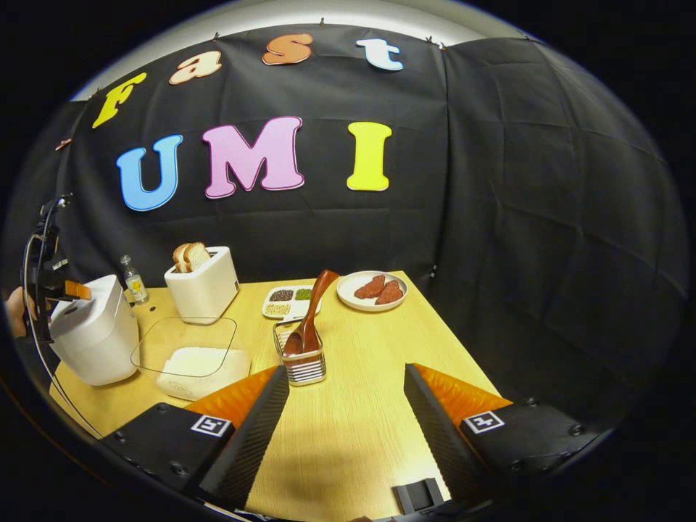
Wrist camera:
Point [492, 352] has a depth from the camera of 0.723 metres.
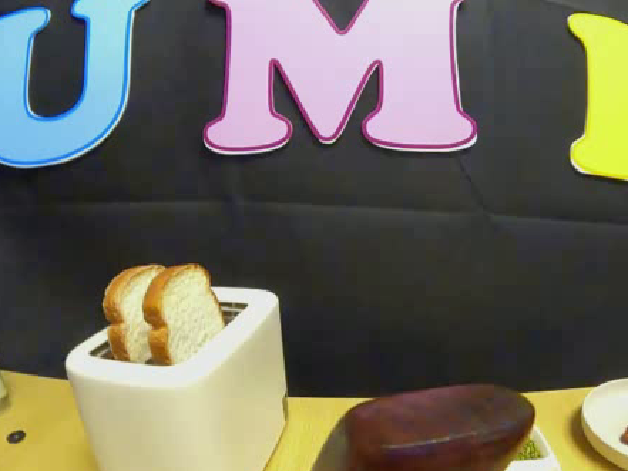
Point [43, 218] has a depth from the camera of 0.591 metres.
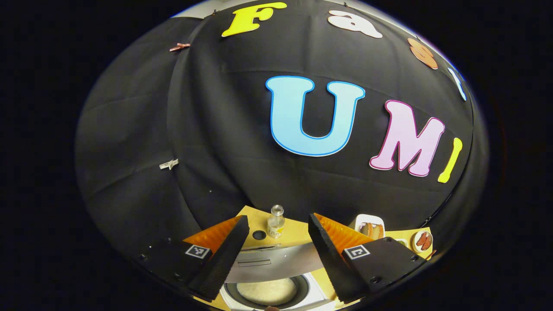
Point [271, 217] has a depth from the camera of 0.432 metres.
